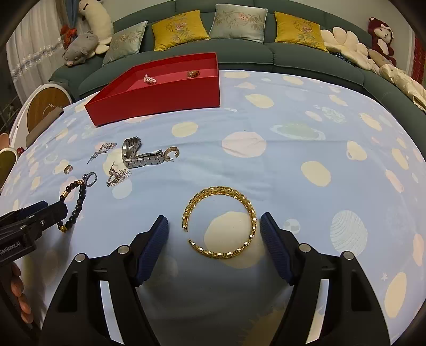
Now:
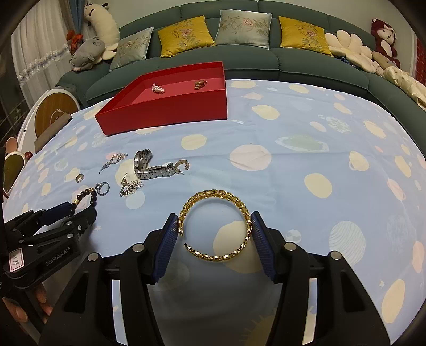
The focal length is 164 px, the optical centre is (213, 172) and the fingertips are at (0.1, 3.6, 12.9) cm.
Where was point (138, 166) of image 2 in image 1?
[127, 154]
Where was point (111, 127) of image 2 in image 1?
[101, 117]
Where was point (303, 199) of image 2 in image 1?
[300, 187]
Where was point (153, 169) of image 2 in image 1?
[141, 157]
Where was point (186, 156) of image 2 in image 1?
[176, 143]
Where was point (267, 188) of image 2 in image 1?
[262, 174]
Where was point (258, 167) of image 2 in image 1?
[252, 154]
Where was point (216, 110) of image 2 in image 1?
[208, 98]
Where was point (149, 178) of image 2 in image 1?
[138, 167]
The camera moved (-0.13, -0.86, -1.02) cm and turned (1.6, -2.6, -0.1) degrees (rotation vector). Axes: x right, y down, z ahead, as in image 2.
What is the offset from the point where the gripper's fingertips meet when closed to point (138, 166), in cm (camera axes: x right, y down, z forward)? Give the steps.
Match in image 1: (127, 154)
Lens distortion: too large to triangulate
Depth ≈ 18.2 cm
Right of the camera ≈ -8.9 cm
Down from the camera ≈ -0.8 cm
Offset = (right, down, depth) - fingertips = (-8.9, -0.8, 18.2) - (0.1, 3.6, 12.9) = (-9.0, -4.4, 5.3) cm
Between the fingers? no
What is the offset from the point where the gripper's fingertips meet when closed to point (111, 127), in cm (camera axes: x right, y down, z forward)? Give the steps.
Match in image 1: (101, 117)
Lens distortion: too large to triangulate
Depth ≈ 25.4 cm
Right of the camera ≈ -18.8 cm
Down from the camera ≈ -8.3 cm
Offset = (right, down, depth) - fingertips = (-18.8, -8.3, 25.4) - (0.1, 3.6, 12.9) = (-18.9, -11.9, 12.5) cm
Between the fingers? no
